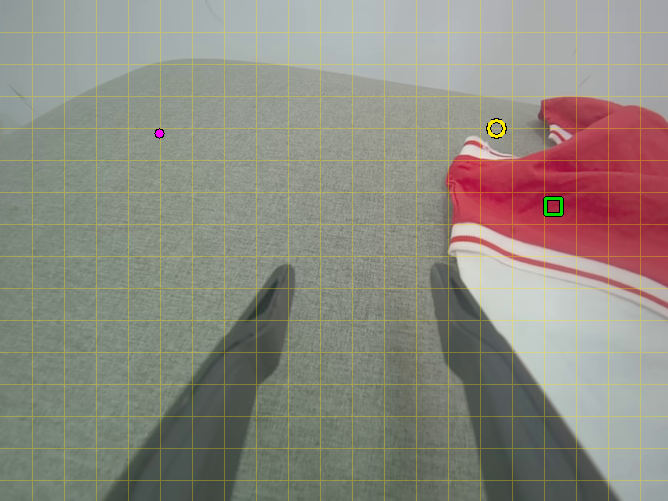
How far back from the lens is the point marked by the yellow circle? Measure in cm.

28.0

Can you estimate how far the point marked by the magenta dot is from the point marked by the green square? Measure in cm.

26.3

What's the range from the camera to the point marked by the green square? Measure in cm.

17.4

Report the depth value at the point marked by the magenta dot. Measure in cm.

25.4

